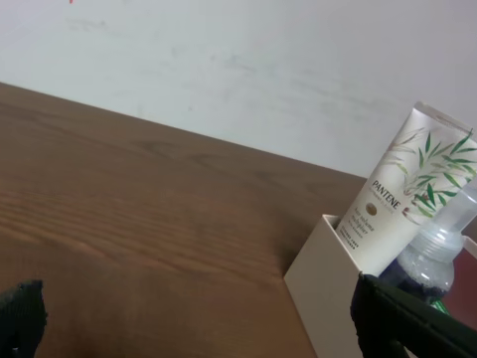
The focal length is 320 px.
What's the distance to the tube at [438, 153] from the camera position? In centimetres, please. 22.1 cm
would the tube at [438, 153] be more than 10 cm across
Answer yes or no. no
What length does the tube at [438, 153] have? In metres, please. 0.120 m
